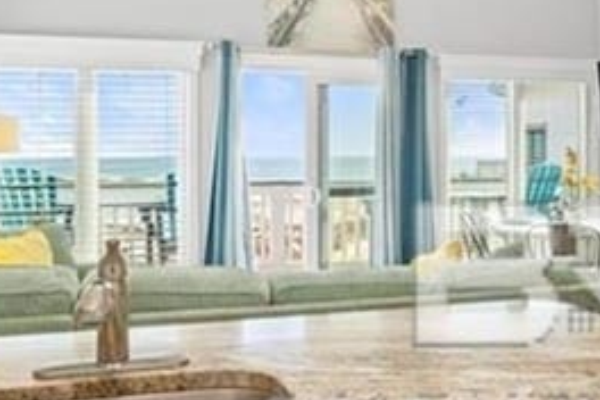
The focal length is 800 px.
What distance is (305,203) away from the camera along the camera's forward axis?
682 cm

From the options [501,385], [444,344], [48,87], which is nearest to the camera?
[501,385]

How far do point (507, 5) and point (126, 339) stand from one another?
21.2 ft

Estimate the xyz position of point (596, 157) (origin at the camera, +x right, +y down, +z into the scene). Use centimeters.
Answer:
(280, -40, 741)

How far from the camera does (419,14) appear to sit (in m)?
7.00

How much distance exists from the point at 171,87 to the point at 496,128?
298 cm

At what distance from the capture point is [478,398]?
1314 millimetres

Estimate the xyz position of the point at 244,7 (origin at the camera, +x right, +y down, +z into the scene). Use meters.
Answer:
(-0.46, -1.61, 6.60)

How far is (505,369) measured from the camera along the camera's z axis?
1484 millimetres

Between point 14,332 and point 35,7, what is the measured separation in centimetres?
426

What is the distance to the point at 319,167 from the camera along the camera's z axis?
6859 millimetres

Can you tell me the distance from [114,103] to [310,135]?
1.64 m

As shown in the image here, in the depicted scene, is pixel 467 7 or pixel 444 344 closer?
pixel 444 344

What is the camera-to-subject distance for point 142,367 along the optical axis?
149cm

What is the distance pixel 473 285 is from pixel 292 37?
419cm

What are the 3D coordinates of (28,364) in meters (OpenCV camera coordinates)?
(-0.51, 0.30, 1.54)

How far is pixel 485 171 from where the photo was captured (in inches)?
287

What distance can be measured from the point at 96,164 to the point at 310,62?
6.35 feet

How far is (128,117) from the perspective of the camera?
6396mm

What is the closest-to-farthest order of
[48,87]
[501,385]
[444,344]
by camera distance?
[501,385] → [444,344] → [48,87]

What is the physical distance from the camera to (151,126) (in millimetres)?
6449
